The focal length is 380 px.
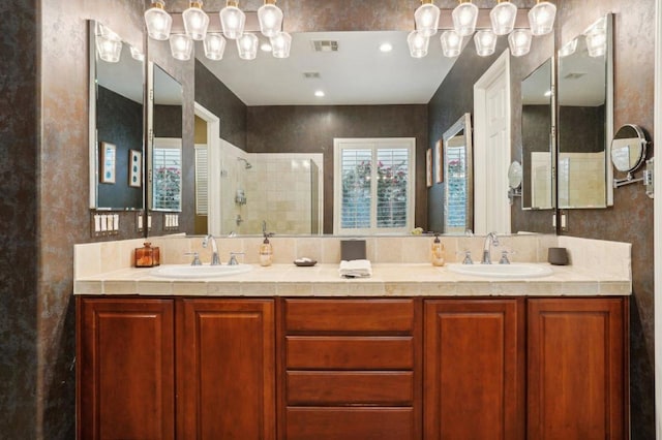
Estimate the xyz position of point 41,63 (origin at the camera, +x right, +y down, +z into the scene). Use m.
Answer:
(-1.20, -0.65, 1.59)

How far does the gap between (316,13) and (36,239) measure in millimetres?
1890

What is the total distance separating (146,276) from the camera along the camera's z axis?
6.09ft

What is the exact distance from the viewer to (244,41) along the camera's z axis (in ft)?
7.52

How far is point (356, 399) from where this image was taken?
1.69m

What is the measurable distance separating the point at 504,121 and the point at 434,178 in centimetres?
55

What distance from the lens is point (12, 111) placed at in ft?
5.19

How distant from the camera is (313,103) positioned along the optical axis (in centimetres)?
230

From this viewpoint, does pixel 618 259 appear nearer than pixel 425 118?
Yes

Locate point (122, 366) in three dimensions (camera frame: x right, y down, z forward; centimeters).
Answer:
(-94, 66, 173)

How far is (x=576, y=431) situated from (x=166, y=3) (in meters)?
3.14

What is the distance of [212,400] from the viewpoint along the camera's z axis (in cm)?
170

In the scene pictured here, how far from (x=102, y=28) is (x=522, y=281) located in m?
2.33

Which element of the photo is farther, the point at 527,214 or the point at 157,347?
the point at 527,214

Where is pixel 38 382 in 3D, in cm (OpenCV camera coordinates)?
(-123, 69, 161)

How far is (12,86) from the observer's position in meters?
1.58

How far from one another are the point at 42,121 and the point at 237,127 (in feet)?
3.19

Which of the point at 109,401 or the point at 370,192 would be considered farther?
the point at 370,192

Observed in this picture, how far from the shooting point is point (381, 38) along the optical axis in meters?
2.29

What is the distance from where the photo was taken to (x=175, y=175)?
2.37 meters

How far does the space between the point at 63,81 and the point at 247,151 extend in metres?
0.93
